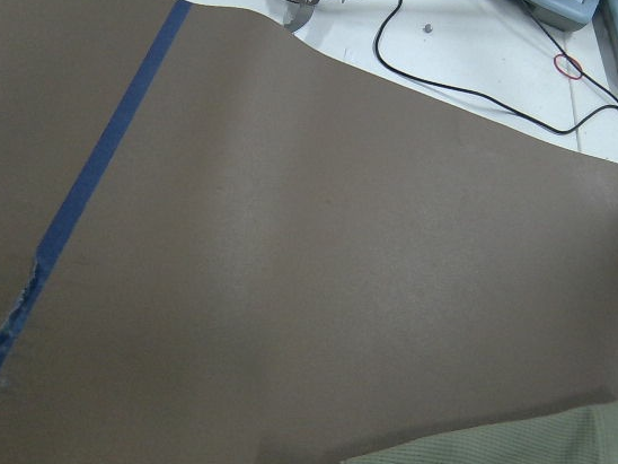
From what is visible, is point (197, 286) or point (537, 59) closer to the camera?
point (197, 286)

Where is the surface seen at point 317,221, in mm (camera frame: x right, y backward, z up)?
(5, -286, 6)

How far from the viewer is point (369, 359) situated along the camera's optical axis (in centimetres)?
25.5

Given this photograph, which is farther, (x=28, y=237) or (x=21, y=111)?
(x=21, y=111)

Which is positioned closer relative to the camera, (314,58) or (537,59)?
(314,58)

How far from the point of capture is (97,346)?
22.2cm

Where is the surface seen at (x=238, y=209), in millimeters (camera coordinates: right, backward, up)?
(-37, -275, 12)

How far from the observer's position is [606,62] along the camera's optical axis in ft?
2.19

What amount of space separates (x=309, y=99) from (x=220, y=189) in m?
0.09

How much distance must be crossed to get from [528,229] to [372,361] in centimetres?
14.7

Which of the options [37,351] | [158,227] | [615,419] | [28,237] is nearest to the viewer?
[37,351]

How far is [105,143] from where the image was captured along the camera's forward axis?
0.27 meters

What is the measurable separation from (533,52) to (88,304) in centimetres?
59.8

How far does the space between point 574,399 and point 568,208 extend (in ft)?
0.44

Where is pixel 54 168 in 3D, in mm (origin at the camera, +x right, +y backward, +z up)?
(-123, -255, 31)

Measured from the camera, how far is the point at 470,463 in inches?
9.61

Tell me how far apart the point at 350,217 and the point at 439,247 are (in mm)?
56

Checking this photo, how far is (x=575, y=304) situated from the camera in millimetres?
313

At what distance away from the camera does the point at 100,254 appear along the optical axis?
0.24 m

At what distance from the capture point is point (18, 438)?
0.20 metres

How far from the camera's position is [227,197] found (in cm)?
27.7

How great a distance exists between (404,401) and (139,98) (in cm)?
21.1

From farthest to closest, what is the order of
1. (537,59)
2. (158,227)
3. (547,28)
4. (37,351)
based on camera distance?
1. (547,28)
2. (537,59)
3. (158,227)
4. (37,351)
